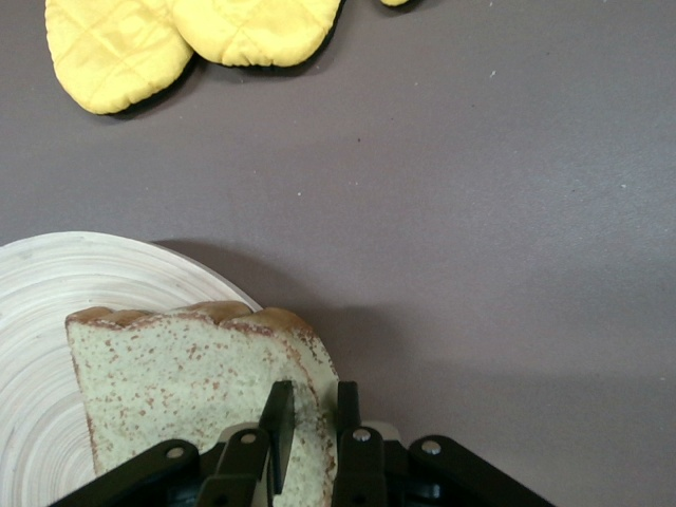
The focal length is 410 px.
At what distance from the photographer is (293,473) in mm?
158

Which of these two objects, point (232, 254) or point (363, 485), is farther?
point (232, 254)

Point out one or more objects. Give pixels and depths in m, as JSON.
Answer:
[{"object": "wooden plate", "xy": [63, 285], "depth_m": 0.212}]

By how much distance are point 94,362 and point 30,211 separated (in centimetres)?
13.0

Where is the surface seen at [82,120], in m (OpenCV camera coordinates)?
(-0.162, -0.084, 0.254)

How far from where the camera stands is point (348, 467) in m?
0.099

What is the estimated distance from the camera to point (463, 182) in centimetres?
21.0

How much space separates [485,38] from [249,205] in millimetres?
154

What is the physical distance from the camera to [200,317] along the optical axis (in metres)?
0.168

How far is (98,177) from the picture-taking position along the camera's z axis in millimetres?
250

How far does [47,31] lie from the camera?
24.1 centimetres

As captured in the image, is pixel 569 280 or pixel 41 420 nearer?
pixel 569 280

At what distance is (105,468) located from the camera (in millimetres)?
201

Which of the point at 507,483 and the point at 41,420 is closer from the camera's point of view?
the point at 507,483

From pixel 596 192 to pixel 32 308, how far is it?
0.298 meters

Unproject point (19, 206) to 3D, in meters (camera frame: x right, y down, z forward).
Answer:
(-0.207, -0.031, 0.261)

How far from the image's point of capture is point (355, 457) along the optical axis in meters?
0.106

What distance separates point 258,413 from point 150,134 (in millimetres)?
178
